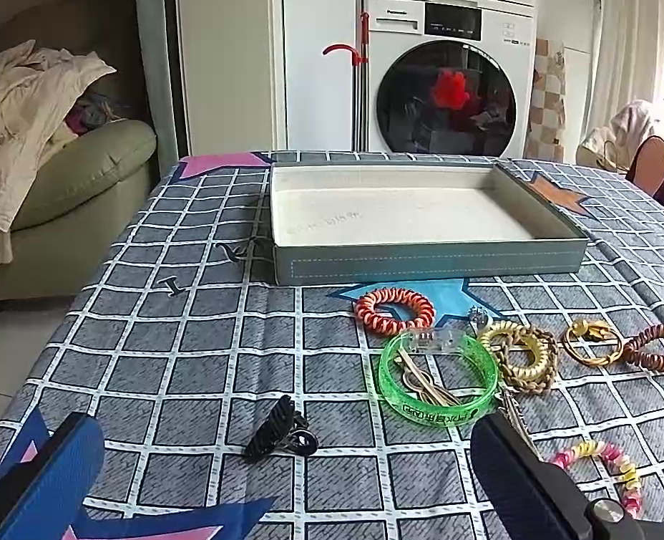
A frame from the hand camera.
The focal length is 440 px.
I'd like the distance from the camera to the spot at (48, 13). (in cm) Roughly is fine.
Estimated at 121 cm.
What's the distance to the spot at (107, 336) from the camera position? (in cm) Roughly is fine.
It's 29 cm away.
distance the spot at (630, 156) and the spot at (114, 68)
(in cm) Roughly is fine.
It's about 157 cm.
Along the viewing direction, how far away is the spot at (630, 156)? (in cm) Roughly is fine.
102 cm from the camera.
